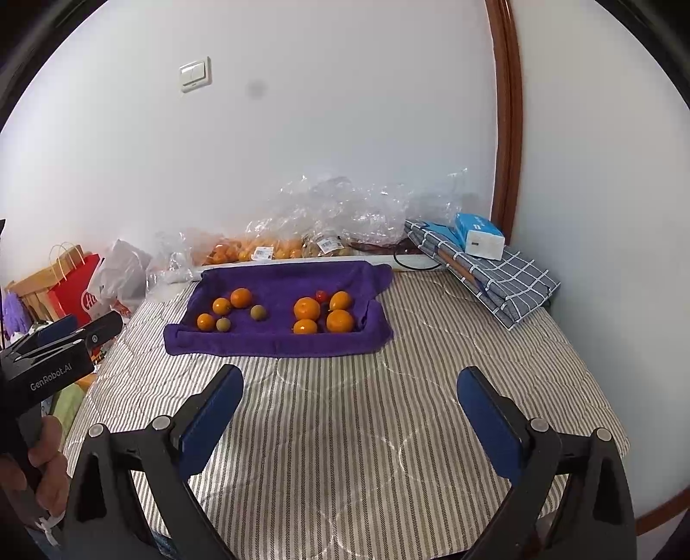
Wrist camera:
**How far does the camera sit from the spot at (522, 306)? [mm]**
380 mm

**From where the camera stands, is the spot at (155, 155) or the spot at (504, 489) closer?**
The spot at (504, 489)

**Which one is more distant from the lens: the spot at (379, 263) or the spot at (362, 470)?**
The spot at (379, 263)

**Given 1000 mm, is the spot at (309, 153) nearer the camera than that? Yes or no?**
Yes

